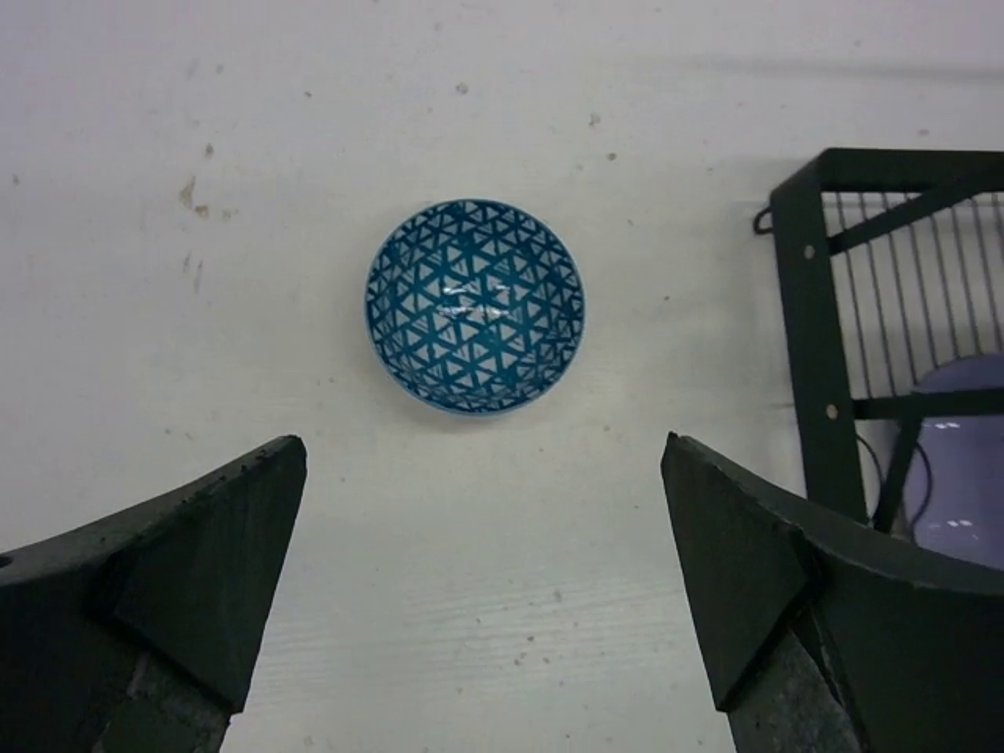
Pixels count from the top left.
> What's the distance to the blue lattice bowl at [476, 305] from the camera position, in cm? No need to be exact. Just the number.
37
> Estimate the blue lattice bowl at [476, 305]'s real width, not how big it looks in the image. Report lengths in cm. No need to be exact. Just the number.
11
